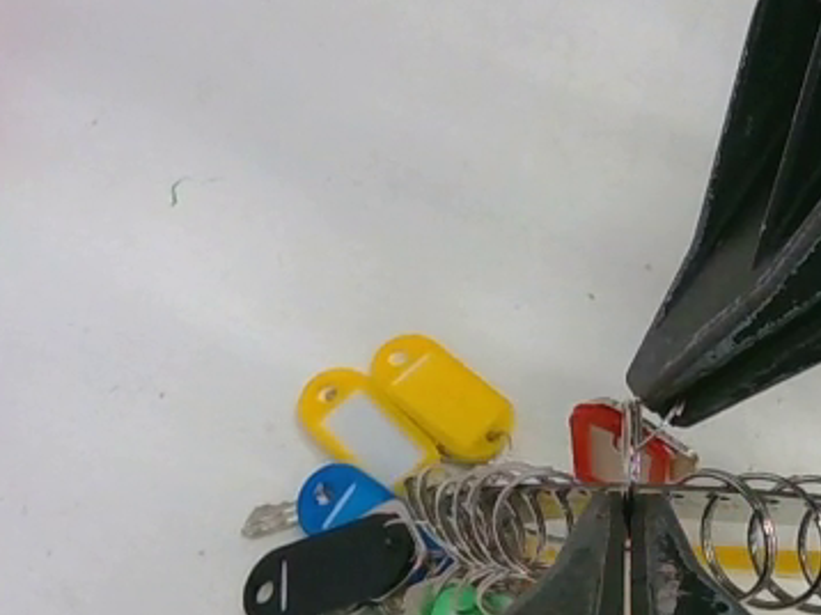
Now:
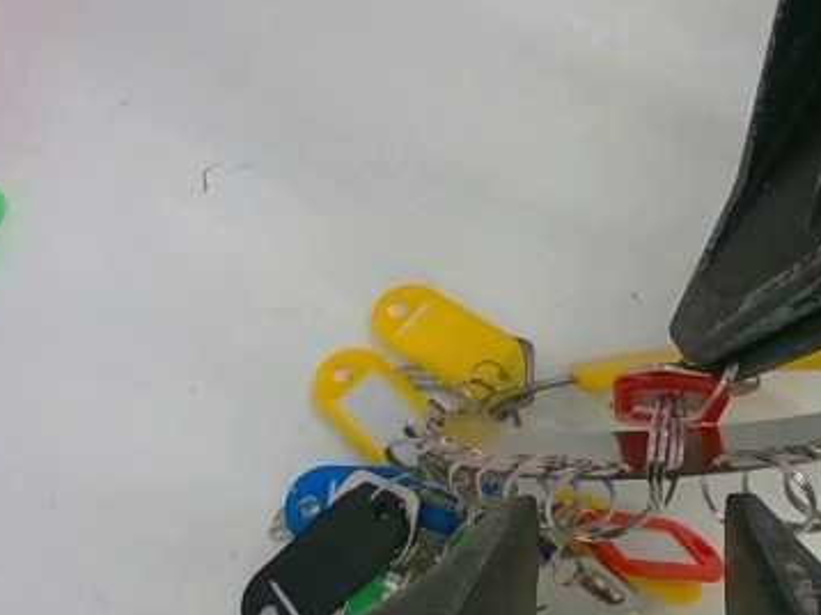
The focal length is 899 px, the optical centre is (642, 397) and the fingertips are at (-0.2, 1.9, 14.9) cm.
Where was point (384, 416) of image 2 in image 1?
[368, 434]
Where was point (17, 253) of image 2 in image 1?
out of view
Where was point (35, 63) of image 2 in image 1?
[6, 84]
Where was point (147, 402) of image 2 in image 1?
[119, 409]
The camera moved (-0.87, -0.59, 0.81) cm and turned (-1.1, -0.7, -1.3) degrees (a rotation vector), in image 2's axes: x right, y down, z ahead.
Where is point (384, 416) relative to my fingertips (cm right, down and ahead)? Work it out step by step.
In image 1: (368, 434)
Lens distortion: small
Without the rotation = (368, 434) rotated by (1.1, 0.7, 1.3) degrees = (380, 411)
Disparity in y = 411 - 416 = -5 px, too small to triangulate
Depth by eye: about 24.5 cm
Right of the camera = (x - centre x) * depth / focal length = (384 - 642) * 24.5 / 899 = -7.0 cm
Down from the camera = (y - centre y) * depth / focal length = (416 - 397) * 24.5 / 899 = 0.5 cm
Offset = (right, down, depth) - fingertips = (-7.0, 0.5, 24.5) - (-0.2, 1.9, 14.9) = (-6.8, -1.4, 9.6) cm
Would closing now pinch that exact spot? no
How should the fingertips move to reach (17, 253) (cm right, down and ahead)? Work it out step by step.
In image 1: out of view, so can't triangulate
Depth by eye: about 25.9 cm
Right of the camera: about -18.3 cm
Down from the camera: about -4.2 cm
Offset = (right, down, depth) - fingertips = (-18.3, -4.2, 25.9) - (-0.2, 1.9, 14.9) = (-18.1, -6.1, 11.0) cm
Would closing now pinch that exact spot? no
